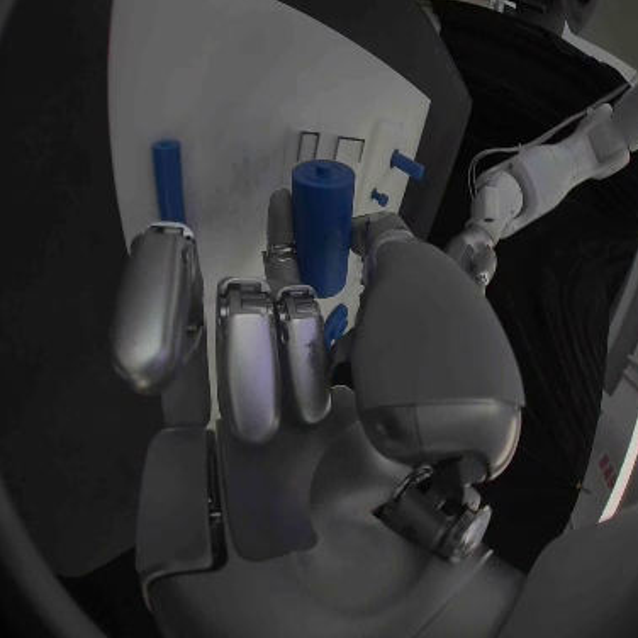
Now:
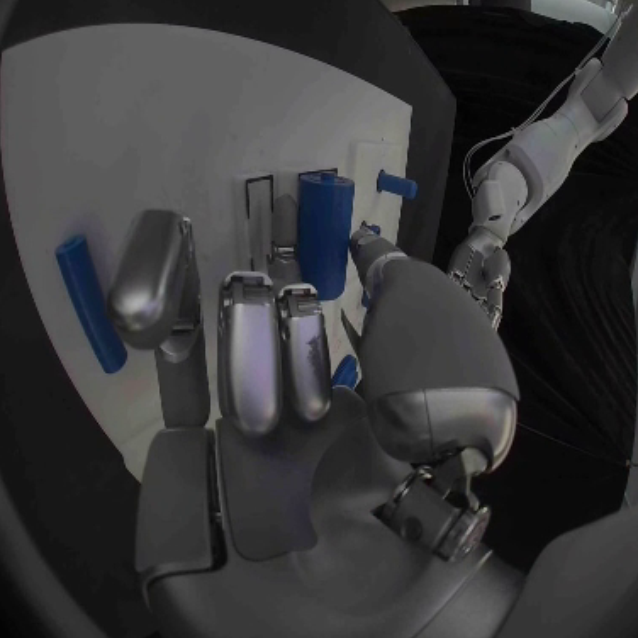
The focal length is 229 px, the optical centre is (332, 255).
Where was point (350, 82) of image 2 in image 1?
[384, 70]
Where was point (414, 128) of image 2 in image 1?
[430, 118]
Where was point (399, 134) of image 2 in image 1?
[415, 122]
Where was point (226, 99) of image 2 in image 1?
[293, 65]
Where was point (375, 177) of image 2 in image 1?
[390, 154]
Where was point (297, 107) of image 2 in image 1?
[341, 83]
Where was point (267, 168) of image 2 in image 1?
[314, 127]
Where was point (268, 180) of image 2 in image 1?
[316, 136]
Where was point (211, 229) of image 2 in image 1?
[265, 164]
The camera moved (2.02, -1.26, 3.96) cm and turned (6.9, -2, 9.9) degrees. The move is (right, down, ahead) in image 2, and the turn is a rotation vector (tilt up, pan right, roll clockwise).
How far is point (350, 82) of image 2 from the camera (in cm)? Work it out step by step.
Match in image 1: (384, 70)
Lens distortion: too large to triangulate
Depth by eye ≈ 18.3 cm
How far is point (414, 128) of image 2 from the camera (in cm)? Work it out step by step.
Match in image 1: (430, 118)
Lens distortion: too large to triangulate
Depth by eye ≈ 33.1 cm
